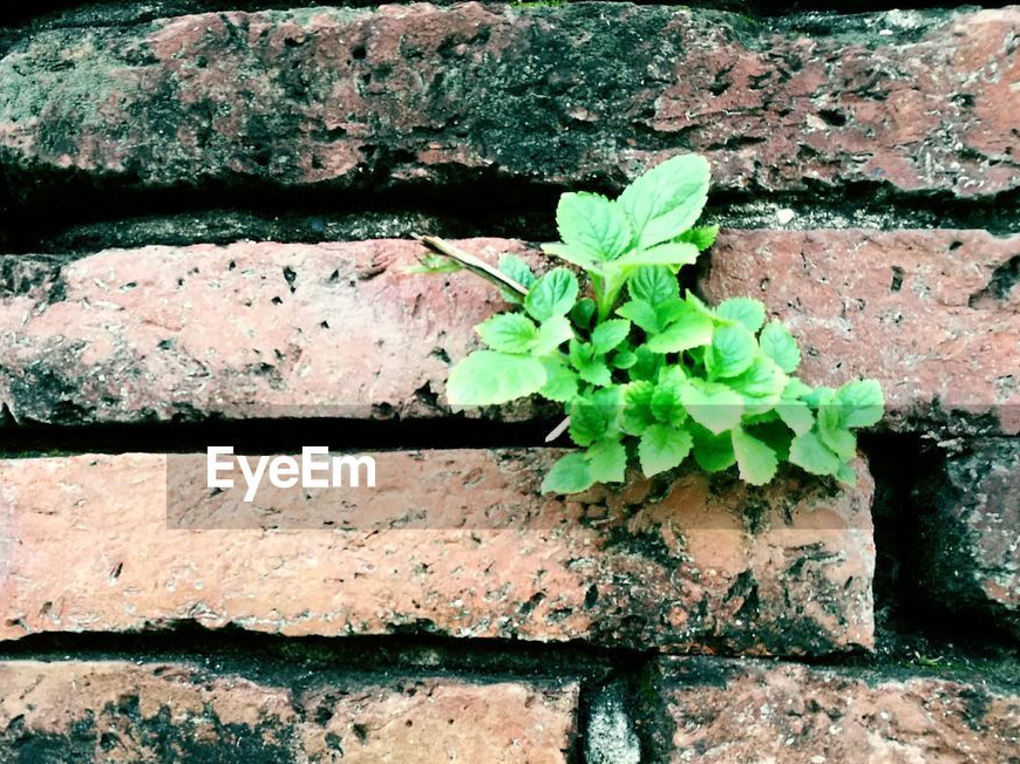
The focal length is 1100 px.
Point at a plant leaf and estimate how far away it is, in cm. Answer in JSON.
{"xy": [494, 379], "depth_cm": 25.4}
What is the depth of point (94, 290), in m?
0.305
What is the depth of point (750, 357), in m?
0.261
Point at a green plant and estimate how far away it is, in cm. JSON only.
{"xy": [650, 348], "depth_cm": 26.6}
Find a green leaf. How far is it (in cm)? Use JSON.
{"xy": [666, 198], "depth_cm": 26.8}
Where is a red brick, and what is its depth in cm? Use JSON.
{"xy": [332, 570], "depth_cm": 29.7}
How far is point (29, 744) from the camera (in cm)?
30.6
